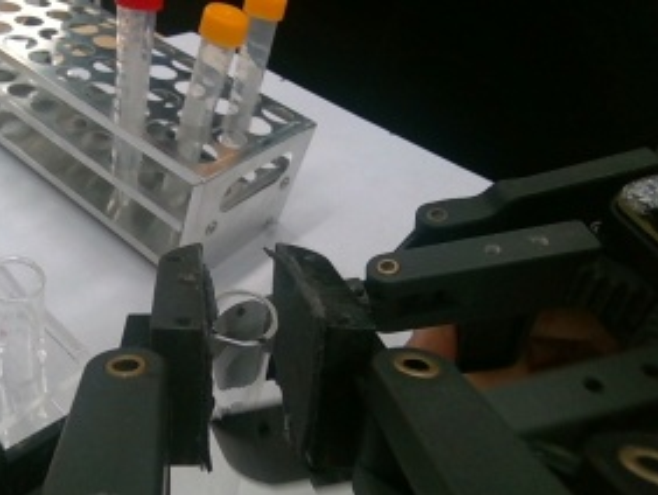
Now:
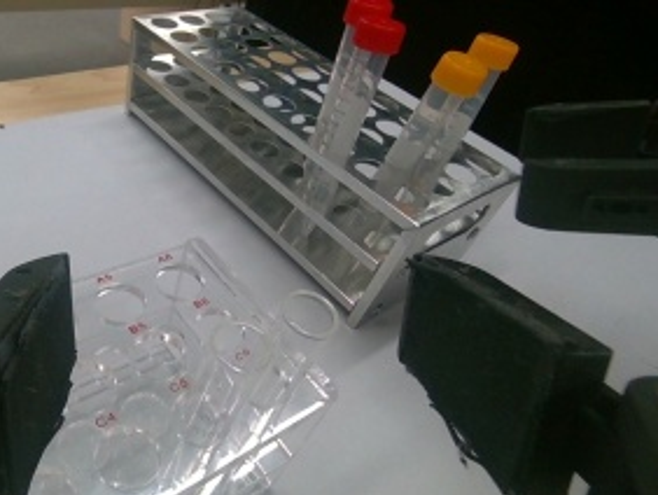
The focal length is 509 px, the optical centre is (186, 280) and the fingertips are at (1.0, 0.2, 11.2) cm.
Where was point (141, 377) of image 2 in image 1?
out of view
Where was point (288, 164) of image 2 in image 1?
[93, 136]
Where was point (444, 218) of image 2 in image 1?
[233, 171]
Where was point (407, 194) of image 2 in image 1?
[209, 151]
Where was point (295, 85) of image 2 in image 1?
[94, 54]
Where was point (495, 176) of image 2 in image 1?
[290, 124]
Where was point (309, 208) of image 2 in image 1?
[114, 178]
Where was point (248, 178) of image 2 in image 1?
[61, 155]
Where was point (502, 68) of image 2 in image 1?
[278, 18]
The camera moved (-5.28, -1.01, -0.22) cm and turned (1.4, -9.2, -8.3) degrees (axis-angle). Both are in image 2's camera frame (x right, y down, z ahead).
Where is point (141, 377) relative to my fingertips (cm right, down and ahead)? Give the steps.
Same point in image 1: out of view, so can't triangulate
Depth ≈ 15.2 cm
Right of the camera = (x - centre x) * depth / focal length = (141 - 186) * 15.2 / 509 = -1.3 cm
Down from the camera = (y - centre y) * depth / focal length = (377 - 280) * 15.2 / 509 = 2.9 cm
Offset = (right, down, depth) - fingertips = (-1.3, 2.9, 15.2) - (1.0, 0.2, 11.2) = (-2.3, 2.7, 4.0) cm
Would closing now pinch that exact spot? no
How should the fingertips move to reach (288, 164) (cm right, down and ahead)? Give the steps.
Same point in image 1: (93, 136)
Lens distortion: small
Without the rotation = (93, 136) rotated by (-1.4, 9.2, 8.3) degrees = (196, 145)
Shift in x = 196 - 288 = -92 px
Pixels from centre = 196 - 186 = 10 px
Depth = (focal length * move right - pixels from centre * move ahead) / shift = (509 * (-5.28) - 10 * (-0.22)) / (-92) = (-2687.52 - (-2.2)) / (-92) = -2685.32 / (-92) = 29.2 cm
Right of the camera = (x - centre x) * depth / focal length = (288 - 186) * 29.2 / 509 = 5.9 cm
Down from the camera = (y - centre y) * depth / focal length = (164 - 280) * 29.2 / 509 = -6.7 cm
Offset = (right, down, depth) - fingertips = (5.9, -6.7, 29.2) - (1.0, 0.2, 11.2) = (4.9, -6.9, 18.0) cm
Would closing now pinch that exact spot? no
